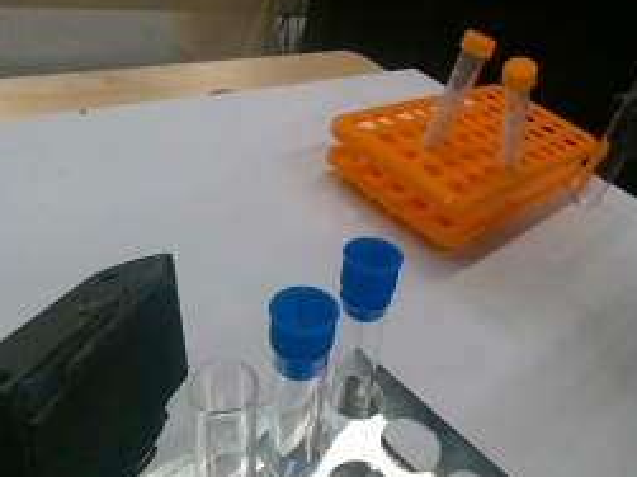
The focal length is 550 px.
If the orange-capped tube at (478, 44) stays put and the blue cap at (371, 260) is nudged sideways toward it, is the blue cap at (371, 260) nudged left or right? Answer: right
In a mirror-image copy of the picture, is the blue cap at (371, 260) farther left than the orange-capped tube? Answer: no
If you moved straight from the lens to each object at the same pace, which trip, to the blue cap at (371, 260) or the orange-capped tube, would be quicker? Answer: the blue cap
